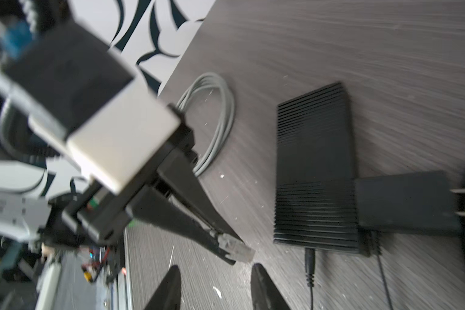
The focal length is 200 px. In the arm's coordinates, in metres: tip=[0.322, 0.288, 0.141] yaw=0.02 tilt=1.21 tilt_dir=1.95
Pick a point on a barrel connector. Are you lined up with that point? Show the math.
Barrel connector: pixel (309, 264)
Where the gripper would land, going straight down: (308, 284)
Offset right in the picture ~ 0.005 m
Offset up in the picture ~ 0.013 m
Picture right, in the arm's axes = (cos(yaw), sin(yaw)) = (cos(0.02), sin(0.02)) = (1.000, 0.020)
Picture up, in the arm's axes = (-sin(yaw), cos(yaw)) = (-0.020, 1.000)
Move = offset right * picture right + offset up * picture up = 0.005 * (1.000, 0.020) + 0.013 * (-0.020, 1.000) = (0.005, 0.013) m
Goal = tip + move = (0.322, 0.288) + (0.005, 0.013) = (0.327, 0.301) m
Distance to move = sqrt(0.005**2 + 0.013**2) = 0.014 m
Lined up (within 0.02 m)? 0.014 < 0.02, so yes
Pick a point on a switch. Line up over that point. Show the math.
Switch: pixel (315, 174)
Where the gripper would land, going straight down: (308, 284)
Offset right in the picture ~ 0.032 m
Offset up in the picture ~ 0.075 m
Picture right, in the arm's axes = (cos(yaw), sin(yaw)) = (cos(0.02), sin(0.02)) = (1.000, 0.020)
Picture up, in the arm's axes = (-sin(yaw), cos(yaw)) = (-0.020, 1.000)
Move = offset right * picture right + offset up * picture up = 0.032 * (1.000, 0.020) + 0.075 * (-0.020, 1.000) = (0.030, 0.076) m
Goal = tip + move = (0.322, 0.288) + (0.030, 0.076) = (0.352, 0.364) m
Distance to move = sqrt(0.030**2 + 0.076**2) = 0.082 m
Lined up before the move (within 0.02 m)? 0.082 >= 0.02, so no
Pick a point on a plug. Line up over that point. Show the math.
Plug: pixel (237, 247)
Where the gripper would land, going straight down: (308, 284)
Offset right in the picture ~ -0.014 m
Offset up in the picture ~ 0.017 m
Picture right, in the arm's axes = (cos(yaw), sin(yaw)) = (cos(0.02), sin(0.02)) = (1.000, 0.020)
Picture up, in the arm's axes = (-sin(yaw), cos(yaw)) = (-0.020, 1.000)
Move = offset right * picture right + offset up * picture up = -0.014 * (1.000, 0.020) + 0.017 * (-0.020, 1.000) = (-0.014, 0.017) m
Goal = tip + move = (0.322, 0.288) + (-0.014, 0.017) = (0.308, 0.305) m
Distance to move = sqrt((-0.014)**2 + 0.017**2) = 0.022 m
Lined up before the move (within 0.02 m)? 0.022 >= 0.02, so no
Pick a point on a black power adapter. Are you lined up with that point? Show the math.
Black power adapter: pixel (406, 202)
Where the gripper would land, going straight down: (308, 284)
Offset right in the picture ~ 0.080 m
Offset up in the picture ~ 0.038 m
Picture right, in the arm's axes = (cos(yaw), sin(yaw)) = (cos(0.02), sin(0.02)) = (1.000, 0.020)
Picture up, in the arm's axes = (-sin(yaw), cos(yaw)) = (-0.020, 1.000)
Move = offset right * picture right + offset up * picture up = 0.080 * (1.000, 0.020) + 0.038 * (-0.020, 1.000) = (0.079, 0.040) m
Goal = tip + move = (0.322, 0.288) + (0.079, 0.040) = (0.401, 0.328) m
Distance to move = sqrt(0.079**2 + 0.040**2) = 0.089 m
Lined up (within 0.02 m)? 0.089 >= 0.02, so no
